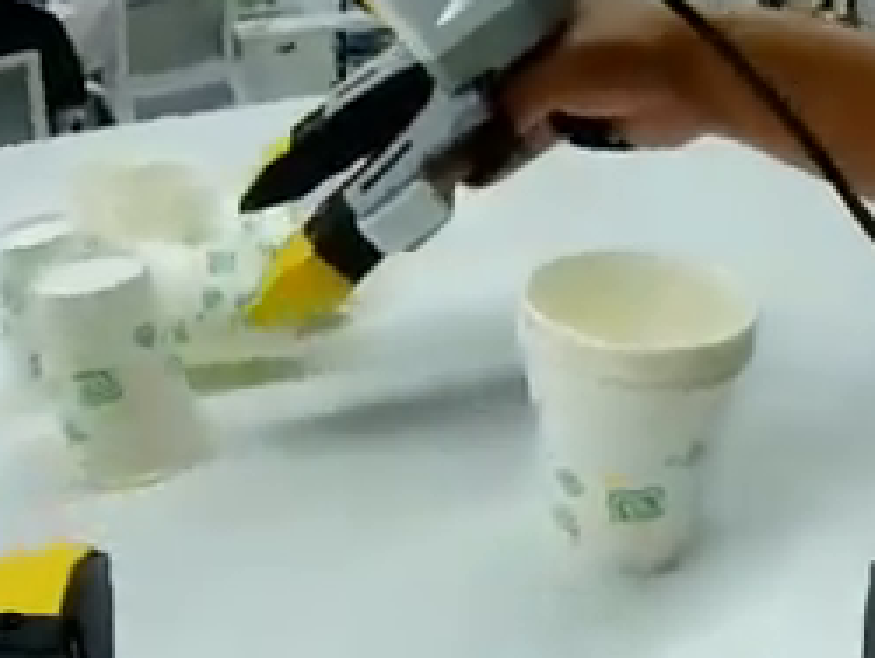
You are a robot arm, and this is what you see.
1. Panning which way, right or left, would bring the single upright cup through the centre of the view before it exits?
Right.
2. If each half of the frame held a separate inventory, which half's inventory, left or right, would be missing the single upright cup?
Left.
